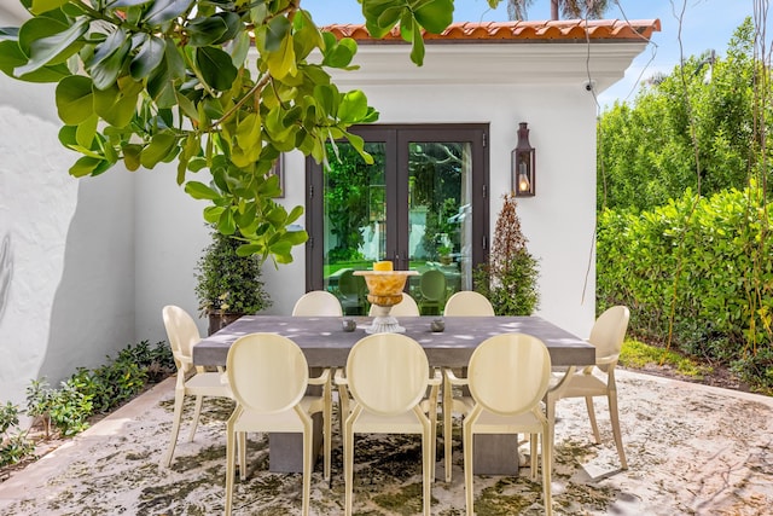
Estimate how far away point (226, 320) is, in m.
5.031
